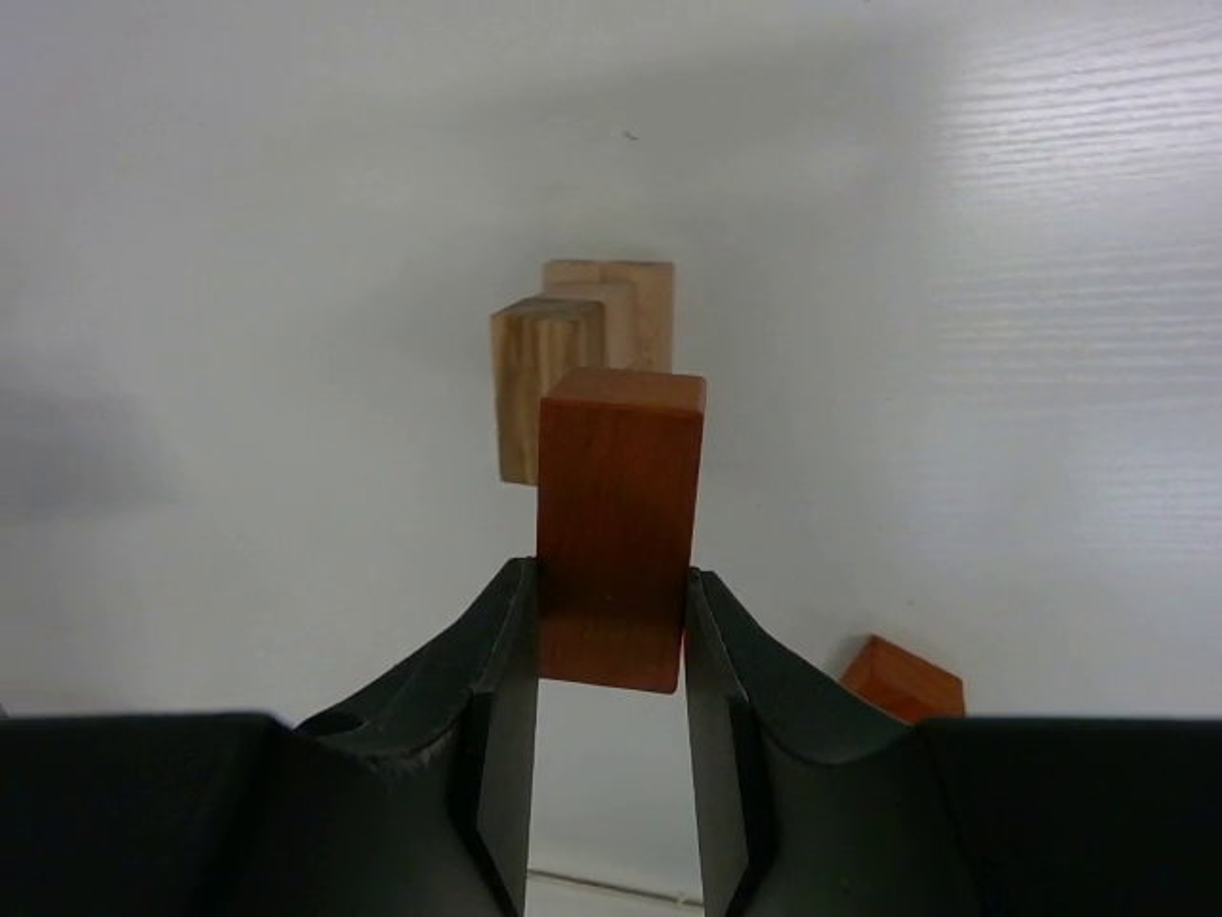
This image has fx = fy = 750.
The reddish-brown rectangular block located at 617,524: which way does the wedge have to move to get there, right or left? left
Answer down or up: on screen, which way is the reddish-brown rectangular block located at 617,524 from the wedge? up
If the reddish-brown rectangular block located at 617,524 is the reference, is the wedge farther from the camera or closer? farther
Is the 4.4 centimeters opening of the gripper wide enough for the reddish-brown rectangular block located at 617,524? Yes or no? yes
